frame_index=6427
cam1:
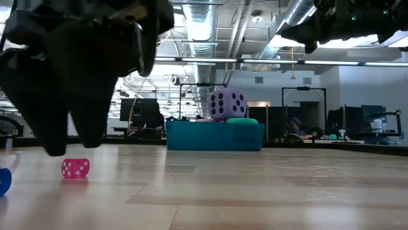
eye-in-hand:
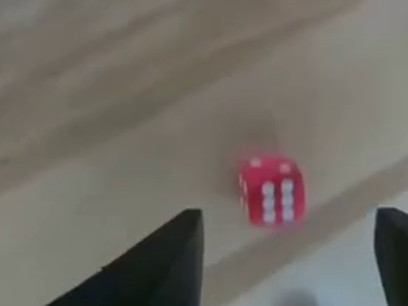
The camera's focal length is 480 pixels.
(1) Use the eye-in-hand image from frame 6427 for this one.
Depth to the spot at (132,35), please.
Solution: Estimated at 10.9 centimetres.
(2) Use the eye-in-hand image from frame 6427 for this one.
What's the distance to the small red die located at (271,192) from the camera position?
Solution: That's 11.2 centimetres.
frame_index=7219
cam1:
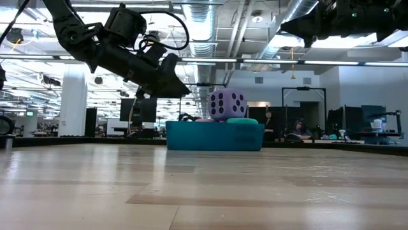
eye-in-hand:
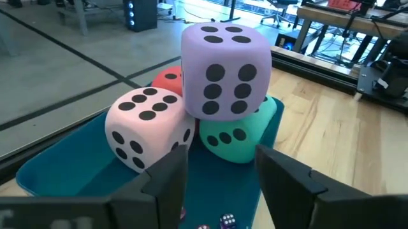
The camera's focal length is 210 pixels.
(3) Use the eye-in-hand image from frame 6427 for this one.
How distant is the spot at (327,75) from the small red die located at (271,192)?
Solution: ~3.3 centimetres
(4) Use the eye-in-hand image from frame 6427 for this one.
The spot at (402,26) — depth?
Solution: 11.5 centimetres, roughly.
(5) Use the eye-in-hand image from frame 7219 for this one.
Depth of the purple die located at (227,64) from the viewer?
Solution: 17.3 centimetres or so.
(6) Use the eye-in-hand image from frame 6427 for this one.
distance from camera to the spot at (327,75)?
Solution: The spot at (327,75) sits about 11.7 centimetres away.
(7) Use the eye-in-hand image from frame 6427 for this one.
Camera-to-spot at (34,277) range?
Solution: 12.6 centimetres.
